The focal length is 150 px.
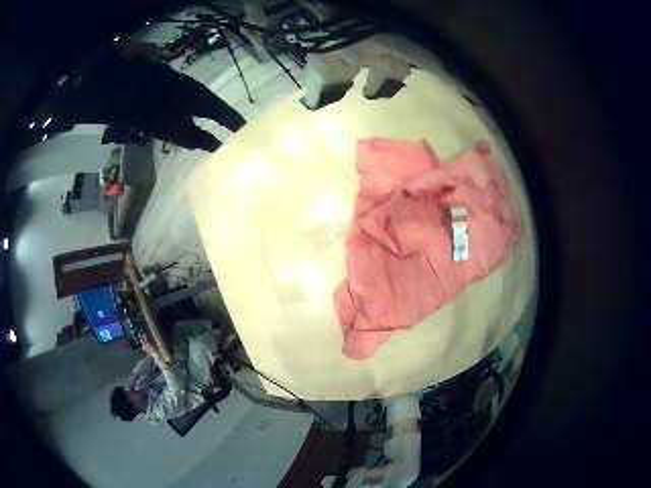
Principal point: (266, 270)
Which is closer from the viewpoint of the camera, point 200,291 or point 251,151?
point 251,151

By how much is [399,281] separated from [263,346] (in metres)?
0.36

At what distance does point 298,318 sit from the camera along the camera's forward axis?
1.068 ft

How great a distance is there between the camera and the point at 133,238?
2926 mm

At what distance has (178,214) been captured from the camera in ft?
5.60

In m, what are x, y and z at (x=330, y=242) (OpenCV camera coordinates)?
(0.117, -0.050, 0.261)

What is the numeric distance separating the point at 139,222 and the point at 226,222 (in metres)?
3.48

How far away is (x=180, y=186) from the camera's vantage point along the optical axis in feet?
5.25

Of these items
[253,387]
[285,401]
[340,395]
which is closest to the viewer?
[340,395]

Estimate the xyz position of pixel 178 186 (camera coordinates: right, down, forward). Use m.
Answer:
(-1.129, -1.089, 1.625)

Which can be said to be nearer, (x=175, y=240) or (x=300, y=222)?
(x=300, y=222)

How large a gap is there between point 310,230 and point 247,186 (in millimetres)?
180

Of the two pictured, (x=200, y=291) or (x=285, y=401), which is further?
(x=285, y=401)

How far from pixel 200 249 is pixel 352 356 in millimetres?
1679

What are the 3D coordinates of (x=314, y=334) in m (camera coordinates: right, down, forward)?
(0.107, 0.142, 0.313)

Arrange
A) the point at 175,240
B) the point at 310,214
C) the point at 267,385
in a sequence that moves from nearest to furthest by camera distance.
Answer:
the point at 310,214, the point at 267,385, the point at 175,240

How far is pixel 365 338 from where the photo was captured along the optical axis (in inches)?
6.07

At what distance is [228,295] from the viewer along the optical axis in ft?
1.38

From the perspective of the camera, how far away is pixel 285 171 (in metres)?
0.27

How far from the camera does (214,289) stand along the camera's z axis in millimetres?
1560

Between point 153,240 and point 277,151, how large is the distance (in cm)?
278.4

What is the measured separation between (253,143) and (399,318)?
43.4cm

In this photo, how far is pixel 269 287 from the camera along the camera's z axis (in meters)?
0.35
